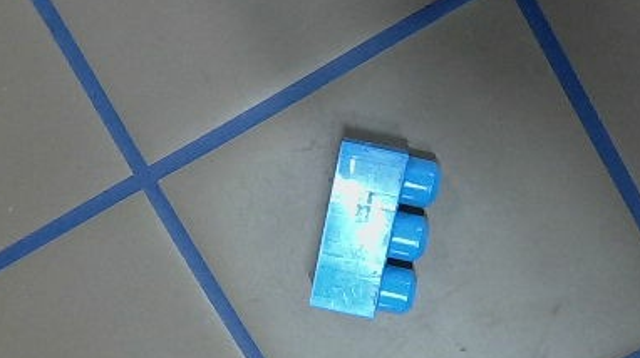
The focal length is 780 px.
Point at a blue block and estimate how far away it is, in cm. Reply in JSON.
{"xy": [376, 181], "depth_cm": 42.0}
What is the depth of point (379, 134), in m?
0.448
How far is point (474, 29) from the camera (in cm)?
43.7
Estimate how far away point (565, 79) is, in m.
0.439
